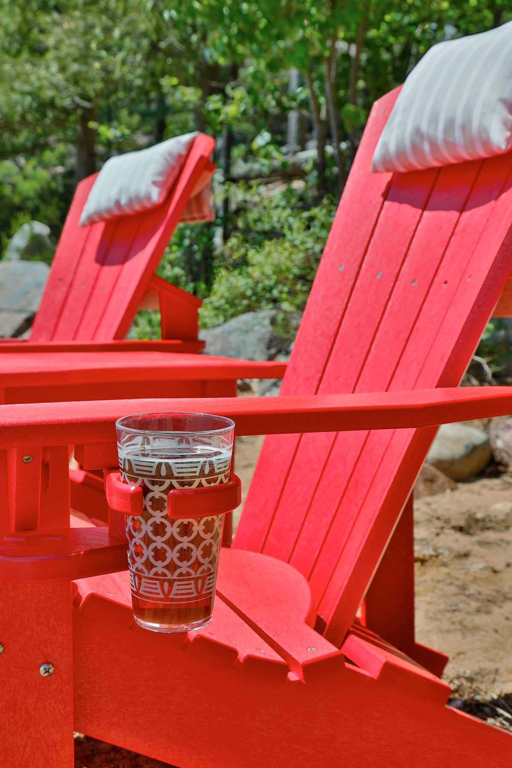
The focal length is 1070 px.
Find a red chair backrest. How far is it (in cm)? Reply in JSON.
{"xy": [111, 261], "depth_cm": 206.1}
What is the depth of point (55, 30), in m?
4.55
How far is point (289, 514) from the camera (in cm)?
146.2
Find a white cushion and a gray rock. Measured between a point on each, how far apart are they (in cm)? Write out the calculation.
White cushion: at (136, 180), depth ≈ 202.3 cm
Gray rock: at (252, 336), depth ≈ 313.8 cm
Difference across the image ≈ 32.6 cm
Depth difference = 313.8 - 202.3 = 111.5 cm
Total distance = sqrt(difference across the image^2 + depth difference^2) = sqrt(32.6^2 + 111.5^2) = 116.2 cm
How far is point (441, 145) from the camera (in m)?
1.44
